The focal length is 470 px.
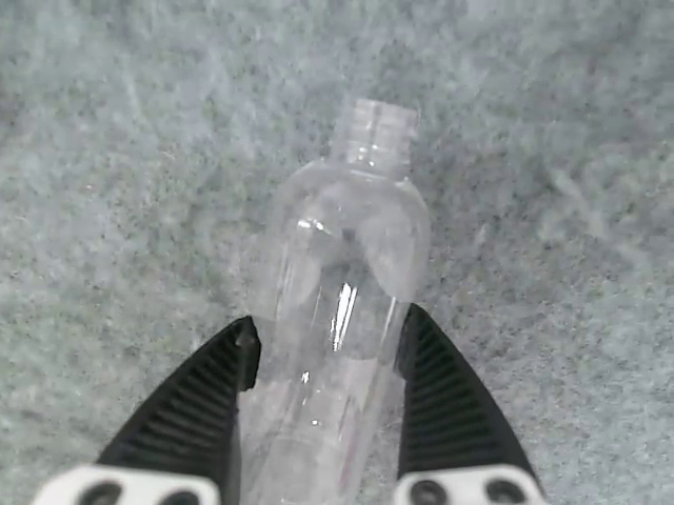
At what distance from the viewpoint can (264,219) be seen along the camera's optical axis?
141mm

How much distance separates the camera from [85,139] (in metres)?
0.134

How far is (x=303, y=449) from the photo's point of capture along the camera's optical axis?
0.157 metres

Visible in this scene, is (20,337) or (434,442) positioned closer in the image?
(434,442)

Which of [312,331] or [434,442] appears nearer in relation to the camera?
[434,442]

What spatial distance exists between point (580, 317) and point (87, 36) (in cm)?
16.9

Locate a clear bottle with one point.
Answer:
(347, 242)

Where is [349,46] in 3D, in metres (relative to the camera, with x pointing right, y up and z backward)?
(0.001, 0.056, -0.128)

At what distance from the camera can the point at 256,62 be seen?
128mm

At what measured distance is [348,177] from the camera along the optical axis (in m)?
0.129

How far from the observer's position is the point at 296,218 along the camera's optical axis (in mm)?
134

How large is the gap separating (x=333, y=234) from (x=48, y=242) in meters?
0.086

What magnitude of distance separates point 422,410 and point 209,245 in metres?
0.082

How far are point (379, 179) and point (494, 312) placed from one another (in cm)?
6.2

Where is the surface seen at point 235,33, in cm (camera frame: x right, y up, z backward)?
(-2.9, 5.8, -12.6)

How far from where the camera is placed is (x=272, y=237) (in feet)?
0.459

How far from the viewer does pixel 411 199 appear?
0.444 ft
